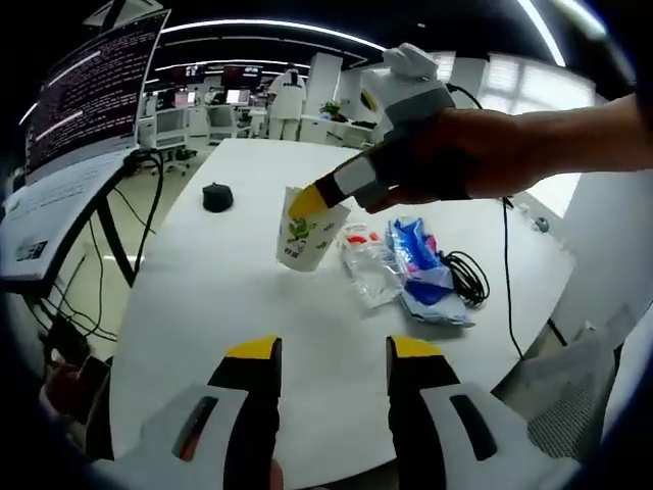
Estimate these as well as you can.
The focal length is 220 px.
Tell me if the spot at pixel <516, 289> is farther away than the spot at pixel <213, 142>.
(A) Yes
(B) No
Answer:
(B) No
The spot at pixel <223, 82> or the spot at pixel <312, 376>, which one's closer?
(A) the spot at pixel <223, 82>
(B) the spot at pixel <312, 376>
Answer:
(B) the spot at pixel <312, 376>
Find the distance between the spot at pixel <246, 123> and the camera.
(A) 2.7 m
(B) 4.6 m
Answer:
(A) 2.7 m
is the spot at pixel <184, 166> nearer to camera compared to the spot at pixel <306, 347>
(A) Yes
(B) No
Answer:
(B) No
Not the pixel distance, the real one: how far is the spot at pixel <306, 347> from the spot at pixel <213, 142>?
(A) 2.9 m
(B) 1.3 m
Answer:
(A) 2.9 m
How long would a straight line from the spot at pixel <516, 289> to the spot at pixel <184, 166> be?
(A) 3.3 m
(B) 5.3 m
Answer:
(A) 3.3 m
